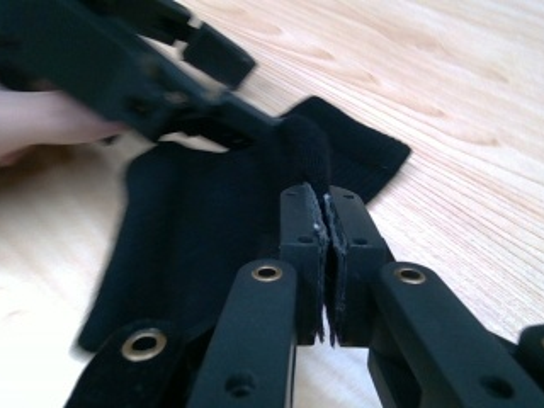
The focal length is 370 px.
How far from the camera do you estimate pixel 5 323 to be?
146mm

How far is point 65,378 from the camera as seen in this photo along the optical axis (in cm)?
13.2

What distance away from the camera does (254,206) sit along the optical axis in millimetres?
170

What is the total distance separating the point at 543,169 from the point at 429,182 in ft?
0.199

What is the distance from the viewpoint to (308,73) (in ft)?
0.782

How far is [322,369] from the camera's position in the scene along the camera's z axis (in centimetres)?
13.0

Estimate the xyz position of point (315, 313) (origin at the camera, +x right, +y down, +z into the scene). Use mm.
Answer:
(10, 24, 82)

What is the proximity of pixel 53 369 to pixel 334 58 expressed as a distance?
0.228 meters

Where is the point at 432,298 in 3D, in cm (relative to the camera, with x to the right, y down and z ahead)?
(2.8, 1.7, 6.4)

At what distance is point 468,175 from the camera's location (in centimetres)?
18.1

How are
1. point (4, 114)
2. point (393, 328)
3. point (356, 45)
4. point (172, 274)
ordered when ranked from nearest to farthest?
point (393, 328), point (4, 114), point (172, 274), point (356, 45)

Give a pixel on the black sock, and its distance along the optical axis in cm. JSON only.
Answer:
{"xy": [208, 221], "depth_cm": 16.9}

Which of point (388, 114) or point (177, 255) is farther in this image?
point (388, 114)

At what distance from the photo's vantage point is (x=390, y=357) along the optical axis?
0.234 ft

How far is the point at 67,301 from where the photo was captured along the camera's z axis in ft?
0.493

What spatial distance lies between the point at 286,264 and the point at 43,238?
0.464 ft

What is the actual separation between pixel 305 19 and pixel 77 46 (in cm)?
22.0

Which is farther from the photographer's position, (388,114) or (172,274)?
(388,114)
